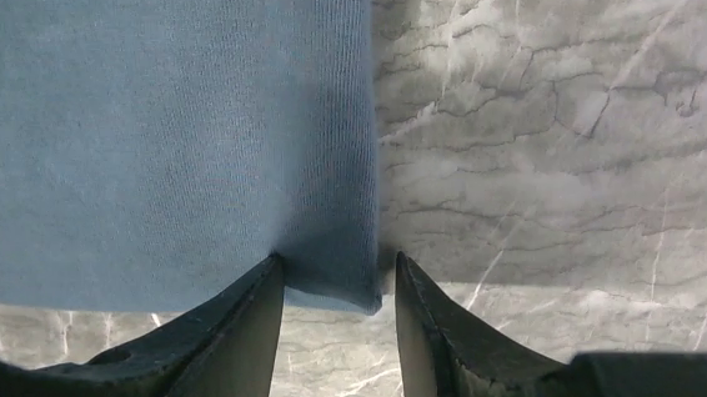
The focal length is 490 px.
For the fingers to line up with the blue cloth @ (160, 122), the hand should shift 5 cm to the left.
